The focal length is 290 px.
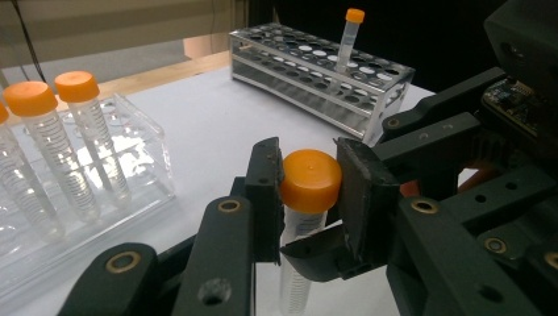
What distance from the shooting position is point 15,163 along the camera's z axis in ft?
0.533

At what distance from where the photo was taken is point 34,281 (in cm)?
19.4

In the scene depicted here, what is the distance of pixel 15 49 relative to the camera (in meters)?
1.125

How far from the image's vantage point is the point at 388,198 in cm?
7.6

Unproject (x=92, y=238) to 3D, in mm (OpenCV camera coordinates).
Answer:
(-145, 63, 221)

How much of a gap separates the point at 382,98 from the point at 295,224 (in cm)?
25.3

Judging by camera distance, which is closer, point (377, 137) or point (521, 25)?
point (521, 25)

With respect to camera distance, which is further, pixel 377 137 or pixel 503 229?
pixel 377 137

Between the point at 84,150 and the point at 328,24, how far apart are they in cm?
123.2

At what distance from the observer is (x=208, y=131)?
13.70 inches

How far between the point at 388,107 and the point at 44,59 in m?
1.453

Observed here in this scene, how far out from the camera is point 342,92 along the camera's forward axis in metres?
0.362

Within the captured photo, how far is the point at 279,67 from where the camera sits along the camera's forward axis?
1.344 feet

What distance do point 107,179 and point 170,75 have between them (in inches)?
13.20

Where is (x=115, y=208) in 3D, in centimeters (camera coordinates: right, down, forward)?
(-13.0, 4.0, 22.6)

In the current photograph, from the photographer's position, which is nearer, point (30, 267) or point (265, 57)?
point (30, 267)

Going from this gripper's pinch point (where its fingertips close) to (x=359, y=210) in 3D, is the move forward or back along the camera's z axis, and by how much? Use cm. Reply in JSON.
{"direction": "back", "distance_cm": 3.2}

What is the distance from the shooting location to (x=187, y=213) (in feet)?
0.818

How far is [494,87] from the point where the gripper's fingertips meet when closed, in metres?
0.084

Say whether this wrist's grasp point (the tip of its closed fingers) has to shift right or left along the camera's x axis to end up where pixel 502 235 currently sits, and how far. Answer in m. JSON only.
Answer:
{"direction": "right", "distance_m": 0.056}

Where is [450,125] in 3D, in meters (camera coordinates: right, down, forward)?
(0.071, -0.013, 0.117)

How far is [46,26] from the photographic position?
45.50 inches

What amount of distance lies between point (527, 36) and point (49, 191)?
25.6cm

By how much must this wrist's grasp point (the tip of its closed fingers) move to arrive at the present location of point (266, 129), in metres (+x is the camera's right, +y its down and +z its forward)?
(-0.025, -0.038, 0.250)

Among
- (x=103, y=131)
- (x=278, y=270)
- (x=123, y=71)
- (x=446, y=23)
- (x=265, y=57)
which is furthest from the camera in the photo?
(x=123, y=71)

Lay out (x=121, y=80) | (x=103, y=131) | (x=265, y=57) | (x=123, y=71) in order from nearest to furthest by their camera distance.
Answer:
(x=103, y=131)
(x=265, y=57)
(x=121, y=80)
(x=123, y=71)

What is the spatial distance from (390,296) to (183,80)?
39.6 cm
